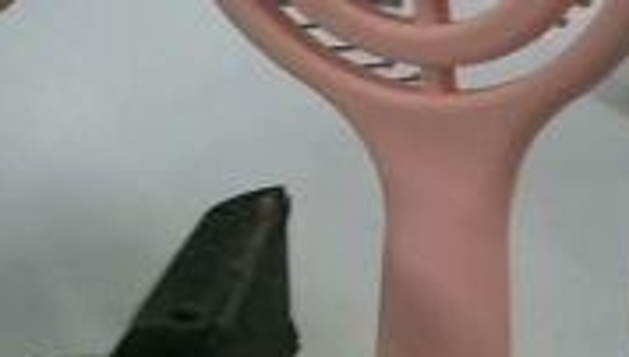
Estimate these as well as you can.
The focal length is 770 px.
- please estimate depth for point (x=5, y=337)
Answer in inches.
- Its depth is about 11.0 in.
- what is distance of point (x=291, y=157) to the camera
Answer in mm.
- Estimated at 322 mm.
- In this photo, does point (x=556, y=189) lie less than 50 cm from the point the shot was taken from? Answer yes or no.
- Yes
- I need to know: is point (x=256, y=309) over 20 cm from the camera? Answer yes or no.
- No
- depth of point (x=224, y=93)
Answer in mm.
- That's 369 mm.
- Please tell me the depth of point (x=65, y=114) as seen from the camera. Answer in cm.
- Close to 38.1 cm.
